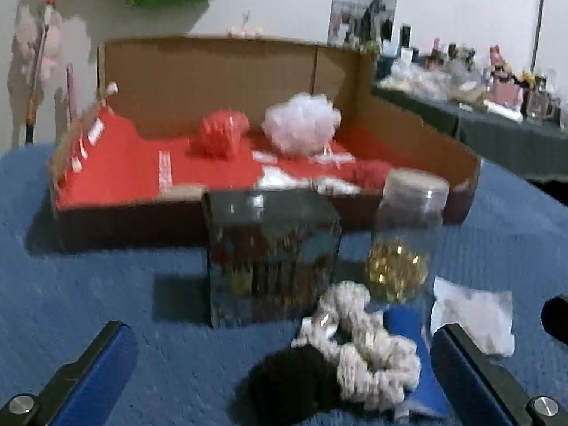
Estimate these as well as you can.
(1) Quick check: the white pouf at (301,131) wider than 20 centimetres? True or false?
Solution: false
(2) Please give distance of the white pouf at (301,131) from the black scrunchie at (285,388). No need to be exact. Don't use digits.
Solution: thirty-three centimetres
